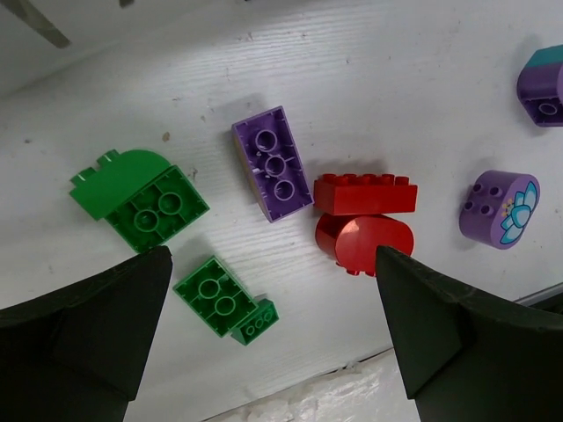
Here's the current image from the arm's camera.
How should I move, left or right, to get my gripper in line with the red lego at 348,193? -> Right, no doubt.
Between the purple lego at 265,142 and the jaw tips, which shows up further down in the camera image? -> In the camera image, the jaw tips appear further down.
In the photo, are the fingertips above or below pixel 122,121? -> In the photo, the fingertips are below pixel 122,121.
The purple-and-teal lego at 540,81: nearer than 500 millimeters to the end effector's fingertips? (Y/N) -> Y
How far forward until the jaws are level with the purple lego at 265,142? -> About 84 millimeters, forward only.
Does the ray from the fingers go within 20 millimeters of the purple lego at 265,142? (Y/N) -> Y
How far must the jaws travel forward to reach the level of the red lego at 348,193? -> Approx. 66 millimeters.
